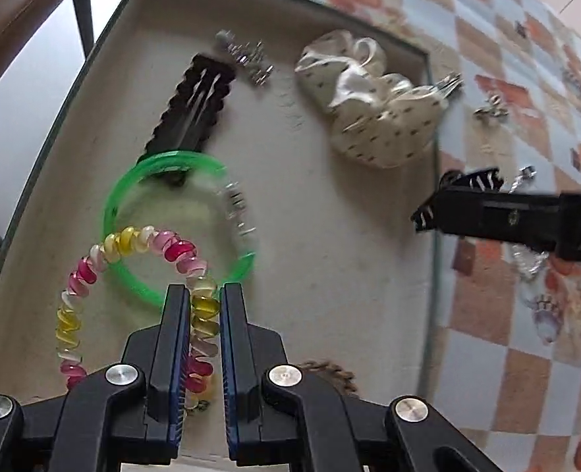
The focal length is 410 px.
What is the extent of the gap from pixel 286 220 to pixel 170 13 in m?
0.163

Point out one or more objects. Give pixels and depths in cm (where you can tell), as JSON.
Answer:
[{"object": "shallow white tray", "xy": [334, 282], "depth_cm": 22.7}, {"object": "black hair clip", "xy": [192, 107], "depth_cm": 21.5}, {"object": "pink-and-yellow spiral hair tie", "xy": [97, 289]}, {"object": "white dotted scrunchie", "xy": [373, 101], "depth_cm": 22.9}, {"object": "green bangle", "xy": [136, 189]}]

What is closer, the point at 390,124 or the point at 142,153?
the point at 142,153

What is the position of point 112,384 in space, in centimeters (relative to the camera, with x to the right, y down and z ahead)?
(-3.5, 3.1, 7.3)

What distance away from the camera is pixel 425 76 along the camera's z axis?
0.877 feet

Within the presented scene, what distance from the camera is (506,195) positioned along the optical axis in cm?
13.7

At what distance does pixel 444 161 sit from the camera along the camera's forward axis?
0.290 metres

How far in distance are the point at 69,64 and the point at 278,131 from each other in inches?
31.69

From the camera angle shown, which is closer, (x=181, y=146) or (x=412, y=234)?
(x=181, y=146)

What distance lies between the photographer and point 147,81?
0.719ft

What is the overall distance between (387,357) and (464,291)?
0.267ft

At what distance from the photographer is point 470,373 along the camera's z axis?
9.88 inches

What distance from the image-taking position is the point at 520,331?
0.909 ft

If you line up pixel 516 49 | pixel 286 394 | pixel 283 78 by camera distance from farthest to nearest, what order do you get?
pixel 516 49
pixel 283 78
pixel 286 394

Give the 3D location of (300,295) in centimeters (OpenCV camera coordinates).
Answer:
(0.6, 3.2, 21.7)

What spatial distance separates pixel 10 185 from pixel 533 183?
86.4 cm

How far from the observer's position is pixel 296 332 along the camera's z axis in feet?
0.693

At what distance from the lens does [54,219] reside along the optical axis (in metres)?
0.179
